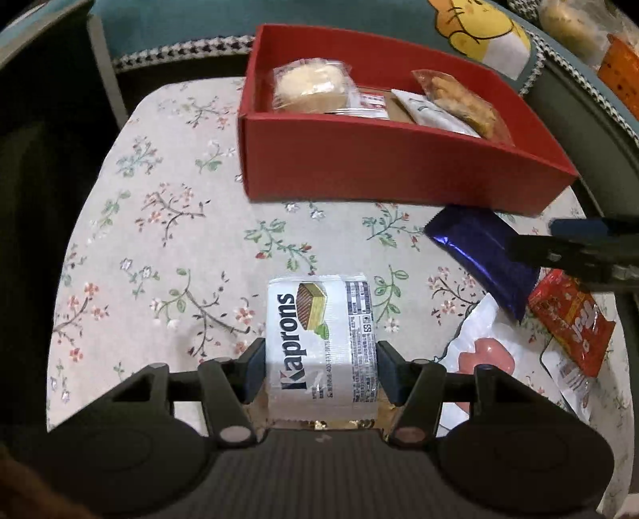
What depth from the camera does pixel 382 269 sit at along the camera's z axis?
195mm

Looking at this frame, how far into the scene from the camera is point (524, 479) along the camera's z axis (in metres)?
0.038

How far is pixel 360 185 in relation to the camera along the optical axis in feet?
0.637

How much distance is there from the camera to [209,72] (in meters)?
0.290

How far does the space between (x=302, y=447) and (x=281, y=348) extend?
8.4 centimetres

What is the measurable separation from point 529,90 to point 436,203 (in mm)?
436

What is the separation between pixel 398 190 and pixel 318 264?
80mm

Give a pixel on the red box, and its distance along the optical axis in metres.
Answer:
(399, 167), 0.179 metres

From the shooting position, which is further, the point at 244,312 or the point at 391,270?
the point at 391,270

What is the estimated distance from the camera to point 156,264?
173mm

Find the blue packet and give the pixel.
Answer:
(483, 259)

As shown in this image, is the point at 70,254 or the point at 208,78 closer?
the point at 70,254

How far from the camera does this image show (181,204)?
0.192m

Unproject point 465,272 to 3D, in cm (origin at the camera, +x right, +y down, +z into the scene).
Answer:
(10.6, -0.4, 20.5)

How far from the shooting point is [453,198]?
21.5 cm

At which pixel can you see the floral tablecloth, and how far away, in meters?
[168,223], 0.185 meters

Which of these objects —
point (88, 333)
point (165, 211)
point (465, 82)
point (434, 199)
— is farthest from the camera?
point (465, 82)

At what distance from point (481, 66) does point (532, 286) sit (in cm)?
27.0

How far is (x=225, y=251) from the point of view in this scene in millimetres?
183

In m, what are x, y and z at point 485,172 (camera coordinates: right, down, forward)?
(0.118, -0.077, 0.185)
